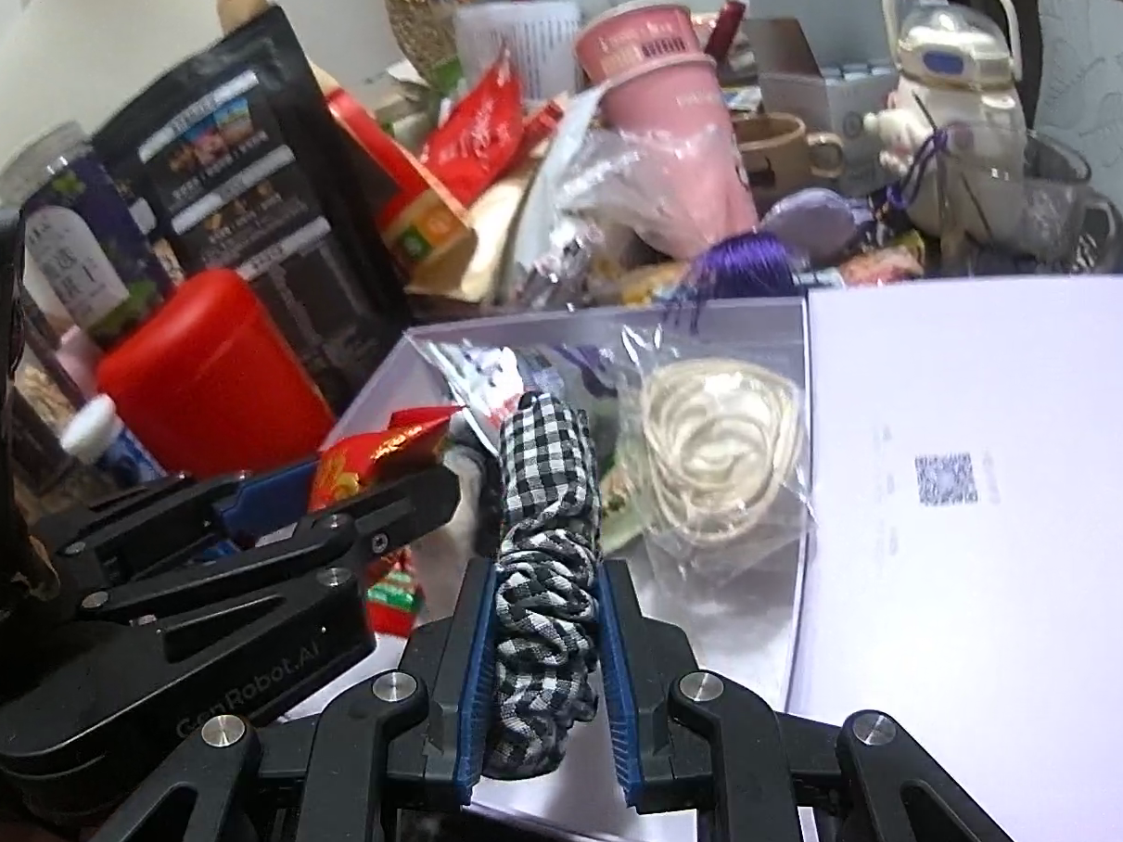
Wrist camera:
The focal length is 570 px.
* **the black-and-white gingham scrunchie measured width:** 2 cm
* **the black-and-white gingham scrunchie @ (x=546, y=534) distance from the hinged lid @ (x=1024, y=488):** 14 cm
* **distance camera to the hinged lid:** 12 cm
